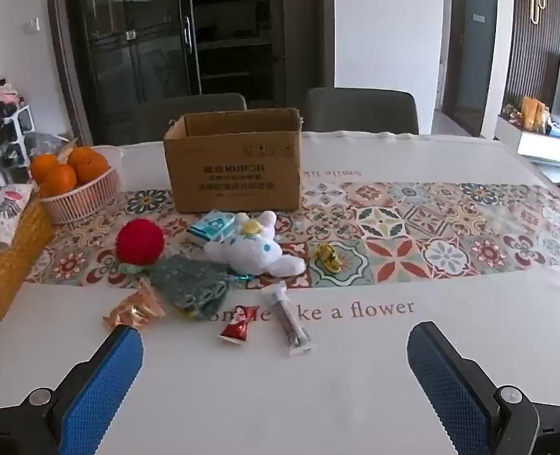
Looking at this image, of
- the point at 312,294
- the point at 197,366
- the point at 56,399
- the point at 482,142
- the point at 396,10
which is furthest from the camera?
the point at 396,10

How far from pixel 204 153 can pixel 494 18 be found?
3159 mm

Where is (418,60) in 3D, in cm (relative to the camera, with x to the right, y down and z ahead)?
(74.4, -89.8, 148.8)

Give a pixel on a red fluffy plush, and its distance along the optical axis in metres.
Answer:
(140, 242), 0.449 metres

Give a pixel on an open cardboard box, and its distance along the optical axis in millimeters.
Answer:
(235, 164), 536 millimeters

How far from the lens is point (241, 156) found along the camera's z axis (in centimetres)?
52.8

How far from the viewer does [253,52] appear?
282.2cm

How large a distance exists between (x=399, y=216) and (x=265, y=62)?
9.141ft

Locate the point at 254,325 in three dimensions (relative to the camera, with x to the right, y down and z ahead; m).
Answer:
(-0.032, 0.123, 0.402)

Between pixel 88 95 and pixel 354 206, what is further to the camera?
pixel 88 95

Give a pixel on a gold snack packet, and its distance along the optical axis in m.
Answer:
(135,309), 0.381 m

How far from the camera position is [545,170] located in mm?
2194

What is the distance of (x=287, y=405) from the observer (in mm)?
313

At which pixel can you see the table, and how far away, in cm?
(367, 389), 32.3 cm

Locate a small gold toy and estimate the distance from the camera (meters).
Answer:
(328, 258), 0.470 meters

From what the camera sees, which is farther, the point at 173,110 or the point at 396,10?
the point at 396,10

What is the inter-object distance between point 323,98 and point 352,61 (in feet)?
2.563

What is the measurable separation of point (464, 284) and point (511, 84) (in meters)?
2.830

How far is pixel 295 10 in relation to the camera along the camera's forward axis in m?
1.541

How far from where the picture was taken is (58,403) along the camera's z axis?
0.061 metres

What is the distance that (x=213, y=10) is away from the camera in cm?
259.2

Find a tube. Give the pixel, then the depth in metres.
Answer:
(291, 324), 0.384 metres

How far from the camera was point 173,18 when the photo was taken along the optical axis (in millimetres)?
1444
